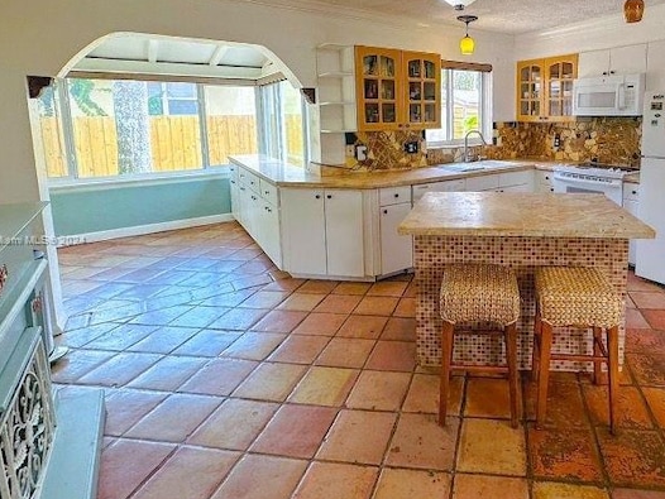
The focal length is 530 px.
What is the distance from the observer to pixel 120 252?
5804 mm

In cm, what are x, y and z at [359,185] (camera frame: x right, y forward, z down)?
(22, 430, -52)

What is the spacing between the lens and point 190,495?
1.99 metres

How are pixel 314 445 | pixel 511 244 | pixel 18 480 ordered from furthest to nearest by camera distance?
pixel 511 244 > pixel 314 445 > pixel 18 480

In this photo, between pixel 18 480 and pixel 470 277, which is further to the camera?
pixel 470 277

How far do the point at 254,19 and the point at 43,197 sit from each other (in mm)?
2088

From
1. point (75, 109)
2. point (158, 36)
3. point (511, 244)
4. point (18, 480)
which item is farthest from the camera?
point (75, 109)

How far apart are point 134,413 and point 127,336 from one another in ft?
3.39

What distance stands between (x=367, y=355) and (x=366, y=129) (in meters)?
2.39

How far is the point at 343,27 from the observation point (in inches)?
186

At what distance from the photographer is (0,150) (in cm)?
310

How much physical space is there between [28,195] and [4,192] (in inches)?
5.0

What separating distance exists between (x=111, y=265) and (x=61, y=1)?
107 inches

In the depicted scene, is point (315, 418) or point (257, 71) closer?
point (315, 418)

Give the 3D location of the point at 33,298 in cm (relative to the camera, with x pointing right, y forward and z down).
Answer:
(-112, 199, 19)

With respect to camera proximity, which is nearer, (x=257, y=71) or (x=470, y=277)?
(x=470, y=277)

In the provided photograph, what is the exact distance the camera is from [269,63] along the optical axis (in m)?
6.59

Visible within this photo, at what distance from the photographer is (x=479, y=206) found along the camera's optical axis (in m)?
3.00

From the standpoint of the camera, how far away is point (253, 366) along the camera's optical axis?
3.01m

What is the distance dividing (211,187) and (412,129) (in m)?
3.12

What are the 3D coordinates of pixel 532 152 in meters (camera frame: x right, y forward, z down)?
(2.40, 6.44, -1.17)

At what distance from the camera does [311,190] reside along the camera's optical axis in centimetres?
441

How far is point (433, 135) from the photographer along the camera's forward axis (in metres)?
5.91
